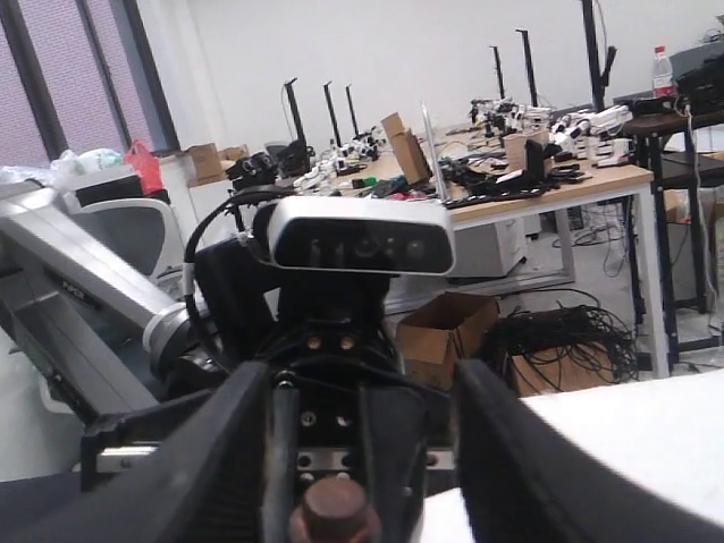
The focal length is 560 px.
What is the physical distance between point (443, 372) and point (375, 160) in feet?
5.740

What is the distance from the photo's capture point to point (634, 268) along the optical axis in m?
2.195

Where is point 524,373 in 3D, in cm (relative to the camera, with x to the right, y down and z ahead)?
(54.7, 34.2, 188.7)

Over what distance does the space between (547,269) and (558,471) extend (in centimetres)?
321.8

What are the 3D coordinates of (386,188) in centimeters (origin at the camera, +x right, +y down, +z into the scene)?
(9.8, -33.1, 219.8)

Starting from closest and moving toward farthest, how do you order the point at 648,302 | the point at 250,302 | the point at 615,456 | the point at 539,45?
the point at 250,302
the point at 615,456
the point at 648,302
the point at 539,45

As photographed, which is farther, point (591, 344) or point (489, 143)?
point (489, 143)

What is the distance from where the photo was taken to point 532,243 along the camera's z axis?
3.481m

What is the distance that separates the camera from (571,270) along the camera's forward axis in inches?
116.91

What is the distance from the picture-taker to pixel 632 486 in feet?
0.241

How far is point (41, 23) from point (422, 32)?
8.850 ft

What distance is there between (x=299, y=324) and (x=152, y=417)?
0.212 ft

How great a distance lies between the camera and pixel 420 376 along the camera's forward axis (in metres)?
2.195

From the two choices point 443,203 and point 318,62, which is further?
point 318,62

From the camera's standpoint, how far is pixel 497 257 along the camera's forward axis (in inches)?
123.16

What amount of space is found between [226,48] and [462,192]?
136.15 inches

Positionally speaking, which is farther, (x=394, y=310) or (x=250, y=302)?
(x=394, y=310)

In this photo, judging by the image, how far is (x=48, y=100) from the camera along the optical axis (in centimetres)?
348.5

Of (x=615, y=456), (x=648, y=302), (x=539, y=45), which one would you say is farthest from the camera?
(x=539, y=45)

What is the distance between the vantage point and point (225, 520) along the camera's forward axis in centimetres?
8.4

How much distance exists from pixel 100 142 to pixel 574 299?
322.0 cm

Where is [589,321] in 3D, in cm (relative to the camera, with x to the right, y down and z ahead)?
(81.4, 17.7, 200.3)

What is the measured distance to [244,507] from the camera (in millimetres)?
97
